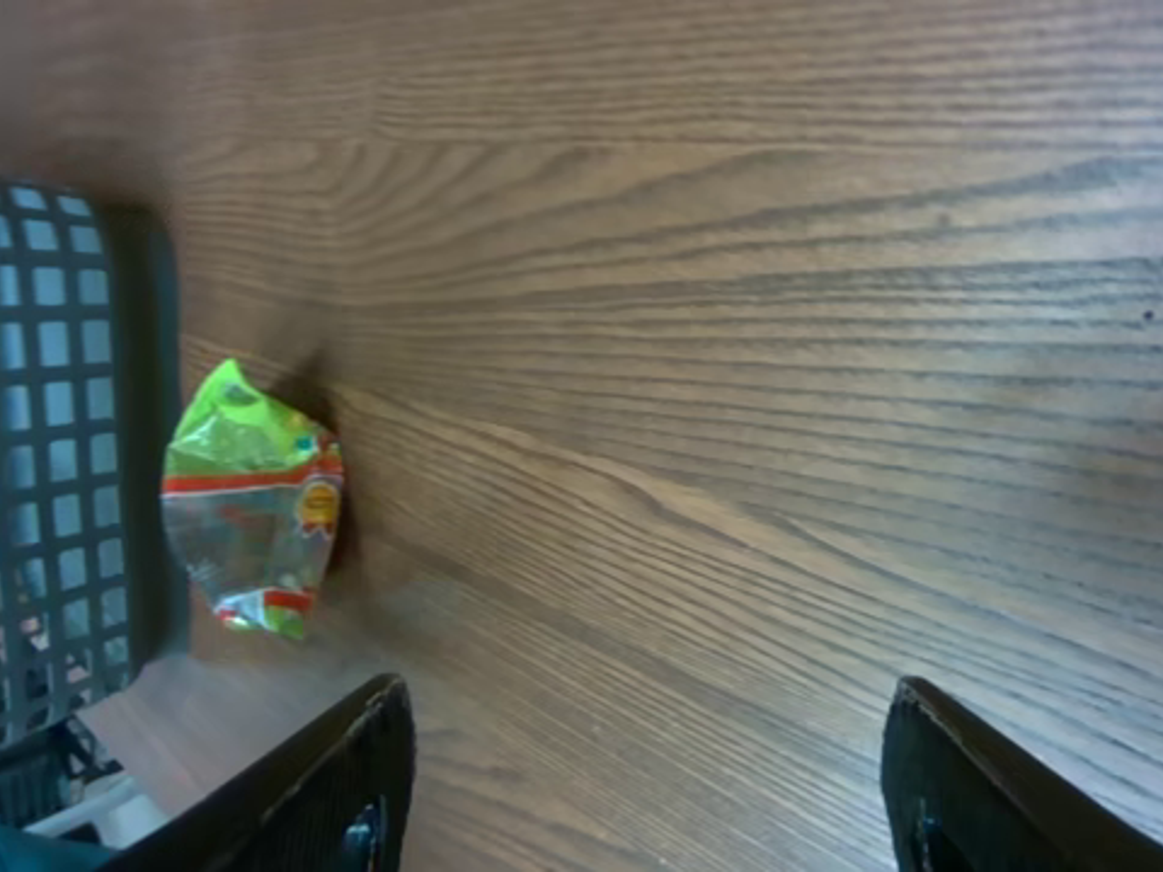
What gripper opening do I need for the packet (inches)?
3.7 inches.
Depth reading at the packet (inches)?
16.1 inches.
